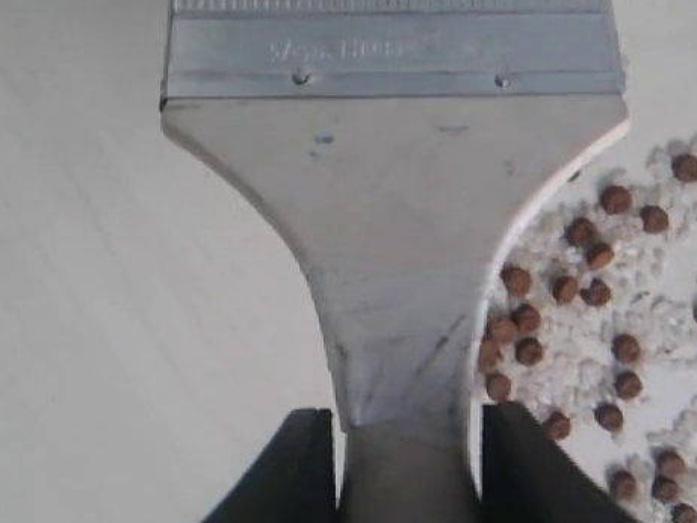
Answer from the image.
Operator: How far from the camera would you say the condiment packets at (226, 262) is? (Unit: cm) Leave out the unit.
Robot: No condiment packets in this image
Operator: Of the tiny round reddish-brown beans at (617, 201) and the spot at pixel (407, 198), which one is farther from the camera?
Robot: tiny round reddish-brown beans at (617, 201)
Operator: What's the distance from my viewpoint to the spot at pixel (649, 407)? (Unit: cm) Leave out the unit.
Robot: 21.1
